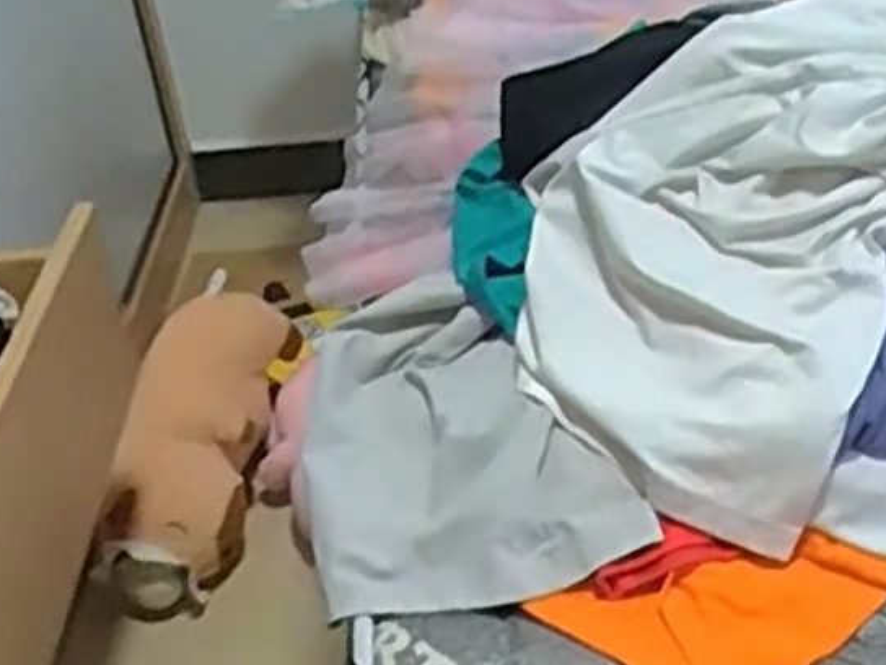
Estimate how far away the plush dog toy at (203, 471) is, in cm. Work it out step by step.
Endpoints: (237, 292), (146, 621)
Real span ≈ 39.1 cm
Apparent span = √((237 - 146)² + (621 - 292)²) = 341 px
Focal length ≈ 1220 px
Depth = focal length × real span / apparent span = 1220 × 39.1 / 341 = 139.9 cm
